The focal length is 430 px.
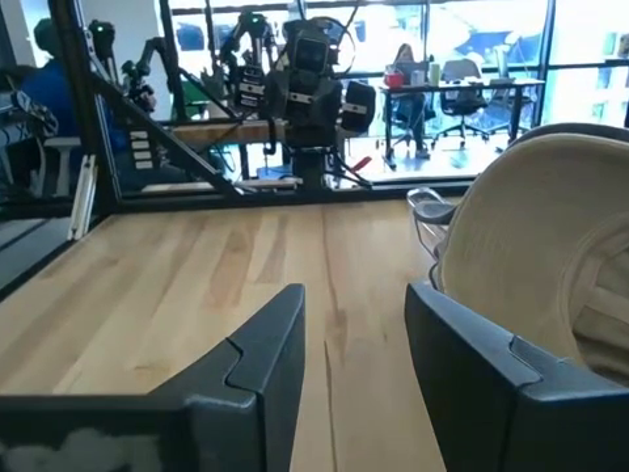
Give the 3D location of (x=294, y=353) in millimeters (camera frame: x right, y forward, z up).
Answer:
(-4, 81, -22)

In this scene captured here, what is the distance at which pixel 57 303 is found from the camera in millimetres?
481

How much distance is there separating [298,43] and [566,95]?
4.606 metres

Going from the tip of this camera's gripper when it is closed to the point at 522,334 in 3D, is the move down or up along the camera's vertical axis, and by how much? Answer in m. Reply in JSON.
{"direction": "down", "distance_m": 0.037}

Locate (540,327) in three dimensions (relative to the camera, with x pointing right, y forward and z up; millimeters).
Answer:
(132, 245, -53)

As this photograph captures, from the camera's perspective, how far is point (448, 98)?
438.8cm

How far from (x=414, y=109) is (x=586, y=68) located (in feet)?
5.530

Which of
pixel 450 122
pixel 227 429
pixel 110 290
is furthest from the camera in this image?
pixel 450 122

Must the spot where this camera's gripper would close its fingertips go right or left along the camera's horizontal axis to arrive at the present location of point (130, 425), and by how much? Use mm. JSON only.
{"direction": "left", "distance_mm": 28}

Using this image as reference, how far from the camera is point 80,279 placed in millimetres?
530

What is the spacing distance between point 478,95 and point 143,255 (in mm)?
4493

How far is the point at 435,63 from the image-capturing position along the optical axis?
4.341 m

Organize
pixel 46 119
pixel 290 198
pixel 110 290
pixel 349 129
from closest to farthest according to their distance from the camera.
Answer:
pixel 110 290 → pixel 349 129 → pixel 290 198 → pixel 46 119

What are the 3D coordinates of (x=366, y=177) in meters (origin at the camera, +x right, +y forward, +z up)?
(0.101, 0.831, 0.113)

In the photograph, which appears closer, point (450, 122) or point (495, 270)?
point (495, 270)

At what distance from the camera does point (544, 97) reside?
428.5cm

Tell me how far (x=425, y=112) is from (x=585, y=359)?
451.5 cm

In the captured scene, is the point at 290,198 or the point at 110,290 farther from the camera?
the point at 290,198

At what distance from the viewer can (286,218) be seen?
2.303 ft

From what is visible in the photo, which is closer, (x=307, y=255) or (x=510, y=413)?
(x=510, y=413)

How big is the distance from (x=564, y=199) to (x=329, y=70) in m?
0.409

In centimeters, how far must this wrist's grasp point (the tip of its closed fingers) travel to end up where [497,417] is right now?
4.8

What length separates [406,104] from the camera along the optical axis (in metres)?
4.423

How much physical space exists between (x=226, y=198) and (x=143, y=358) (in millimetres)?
417

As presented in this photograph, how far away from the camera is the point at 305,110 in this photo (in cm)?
57.4

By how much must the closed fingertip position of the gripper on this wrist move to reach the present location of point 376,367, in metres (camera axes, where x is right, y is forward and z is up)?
(0.039, 0.245, -0.091)

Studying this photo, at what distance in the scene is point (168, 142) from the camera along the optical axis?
0.713 metres
